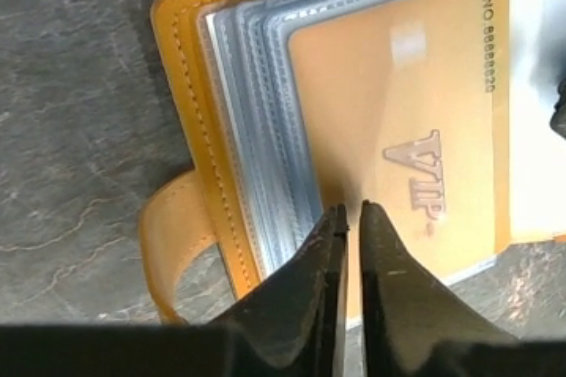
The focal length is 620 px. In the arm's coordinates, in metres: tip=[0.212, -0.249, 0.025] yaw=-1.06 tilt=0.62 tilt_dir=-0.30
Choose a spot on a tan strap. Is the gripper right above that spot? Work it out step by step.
Tan strap: pixel (177, 231)
Where the gripper would land: (321, 191)
Gap right in the image ~ -0.038 m
Gap up in the image ~ 0.003 m
Image right, in the arm's axes = (cos(yaw), sin(yaw)) = (cos(-1.06), sin(-1.06)) = (0.489, -0.872)
Image up, in the arm's axes = (-sin(yaw), cos(yaw)) = (0.872, 0.489)
Move = gap right * image right + gap up * image up = -0.038 * (0.489, -0.872) + 0.003 * (0.872, 0.489) = (-0.016, 0.035) m
Goal = tip + move = (0.212, -0.249) + (-0.016, 0.035) = (0.196, -0.214) m
Distance to move = sqrt((-0.016)**2 + 0.035**2) = 0.038 m
Lined up (within 0.02 m)? 0.038 >= 0.02, so no
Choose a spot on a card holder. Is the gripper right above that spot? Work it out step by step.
Card holder: pixel (204, 204)
Where the gripper would land: (321, 191)
Gap right in the image ~ -0.031 m
Gap up in the image ~ 0.006 m (measured parallel to the ground, though from here the point appears below the landing spot)
Image right, in the arm's axes = (cos(yaw), sin(yaw)) = (cos(-1.06), sin(-1.06)) = (0.489, -0.872)
Image up, in the arm's axes = (-sin(yaw), cos(yaw)) = (0.872, 0.489)
Move = gap right * image right + gap up * image up = -0.031 * (0.489, -0.872) + 0.006 * (0.872, 0.489) = (-0.010, 0.030) m
Goal = tip + move = (0.212, -0.249) + (-0.010, 0.030) = (0.202, -0.219) m
Distance to move = sqrt((-0.010)**2 + 0.030**2) = 0.032 m
Lined up (within 0.02 m)? 0.032 >= 0.02, so no
